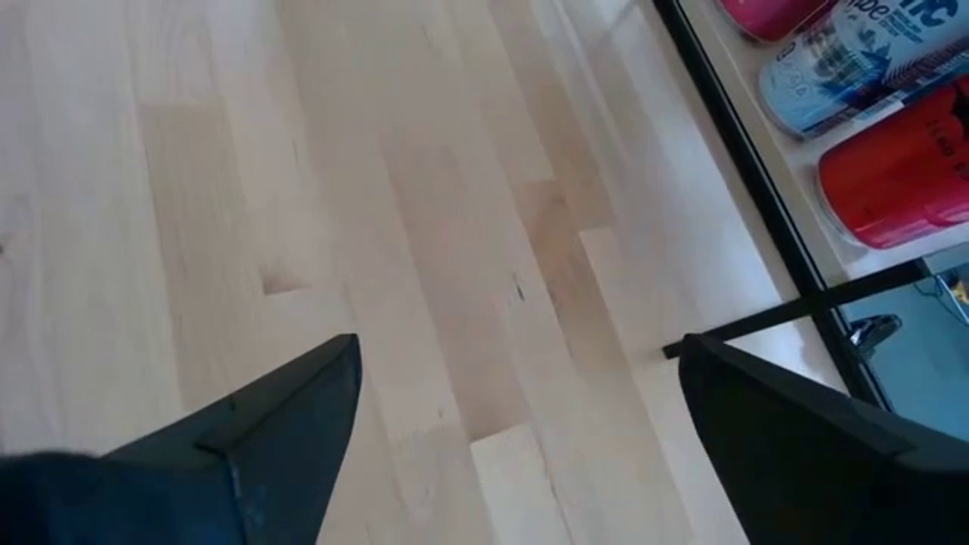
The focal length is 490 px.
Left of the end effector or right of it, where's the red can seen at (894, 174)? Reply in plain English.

The red can seen at (894, 174) lies to the gripper's right.

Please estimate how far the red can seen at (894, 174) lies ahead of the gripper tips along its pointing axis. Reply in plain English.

Counting only the direction the gripper points, the red can seen at (894, 174) is ahead of the jaw tips by 152 millimetres.

